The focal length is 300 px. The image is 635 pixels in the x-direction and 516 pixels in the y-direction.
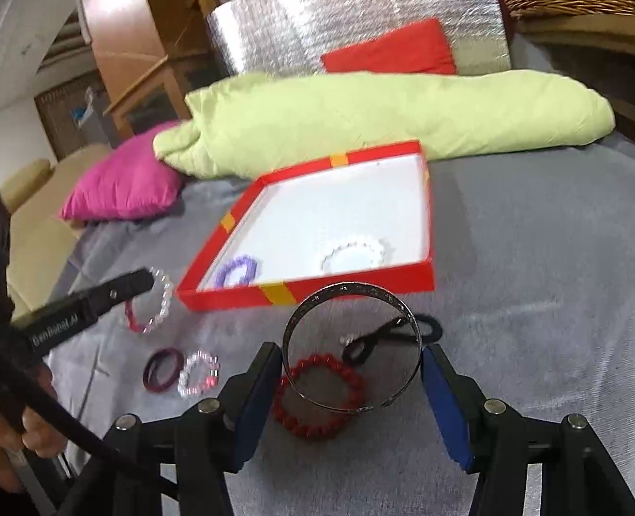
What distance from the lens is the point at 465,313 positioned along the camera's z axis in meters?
0.182

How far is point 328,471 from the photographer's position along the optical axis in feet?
0.448

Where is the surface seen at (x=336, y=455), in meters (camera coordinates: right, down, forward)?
(0.008, 0.112, 0.142)

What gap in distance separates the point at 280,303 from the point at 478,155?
1.113 feet

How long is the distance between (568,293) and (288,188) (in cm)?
40.0

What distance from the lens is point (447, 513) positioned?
0.096 metres

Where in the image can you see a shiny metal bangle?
[351,346]

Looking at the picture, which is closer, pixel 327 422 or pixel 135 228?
pixel 327 422

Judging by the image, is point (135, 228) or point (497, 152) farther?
point (135, 228)

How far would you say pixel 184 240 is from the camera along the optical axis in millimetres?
486

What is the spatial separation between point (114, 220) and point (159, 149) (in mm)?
238

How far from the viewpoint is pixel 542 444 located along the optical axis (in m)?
0.050

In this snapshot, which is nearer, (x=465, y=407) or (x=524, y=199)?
(x=465, y=407)

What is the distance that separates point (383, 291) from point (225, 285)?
0.223m

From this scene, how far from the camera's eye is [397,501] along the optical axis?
0.111 metres

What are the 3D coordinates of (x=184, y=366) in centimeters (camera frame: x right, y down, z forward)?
(-12.6, 9.8, 24.3)

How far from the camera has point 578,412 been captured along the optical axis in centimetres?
9.8

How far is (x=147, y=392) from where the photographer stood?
0.232 metres
